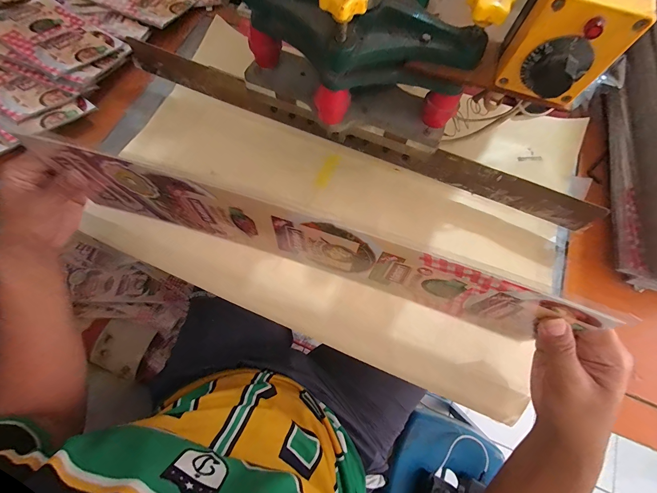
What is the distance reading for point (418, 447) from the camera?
25.28 inches

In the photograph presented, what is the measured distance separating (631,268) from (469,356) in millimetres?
256

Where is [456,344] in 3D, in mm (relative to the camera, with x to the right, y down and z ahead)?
(173, 131, 385)

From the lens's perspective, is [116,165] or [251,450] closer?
[116,165]

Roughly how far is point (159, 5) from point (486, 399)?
2.935 ft

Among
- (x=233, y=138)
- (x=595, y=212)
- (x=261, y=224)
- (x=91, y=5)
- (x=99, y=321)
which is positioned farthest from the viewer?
(x=99, y=321)

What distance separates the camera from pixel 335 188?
17.90 inches

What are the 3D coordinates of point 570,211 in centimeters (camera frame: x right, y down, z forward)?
(33.1, -4.9, 38.9)

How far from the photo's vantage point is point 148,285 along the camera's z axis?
1.081 metres

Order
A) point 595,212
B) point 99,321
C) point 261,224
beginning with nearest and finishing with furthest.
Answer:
point 261,224, point 595,212, point 99,321

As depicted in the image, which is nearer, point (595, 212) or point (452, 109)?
point (452, 109)

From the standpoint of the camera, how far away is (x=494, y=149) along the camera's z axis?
46.9cm

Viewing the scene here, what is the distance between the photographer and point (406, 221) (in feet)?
1.452

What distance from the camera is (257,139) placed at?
0.494 m

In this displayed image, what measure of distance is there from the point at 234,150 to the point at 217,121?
0.175 feet

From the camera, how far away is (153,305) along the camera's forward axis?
1075 millimetres

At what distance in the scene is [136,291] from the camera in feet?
3.569

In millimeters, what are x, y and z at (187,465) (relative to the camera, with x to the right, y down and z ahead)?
(-129, 201, 262)

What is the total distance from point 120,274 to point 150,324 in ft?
0.744

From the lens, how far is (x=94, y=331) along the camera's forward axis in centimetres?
106.2

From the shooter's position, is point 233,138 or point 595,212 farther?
point 233,138

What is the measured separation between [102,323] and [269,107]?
1.126m

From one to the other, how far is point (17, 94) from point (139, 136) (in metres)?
0.185
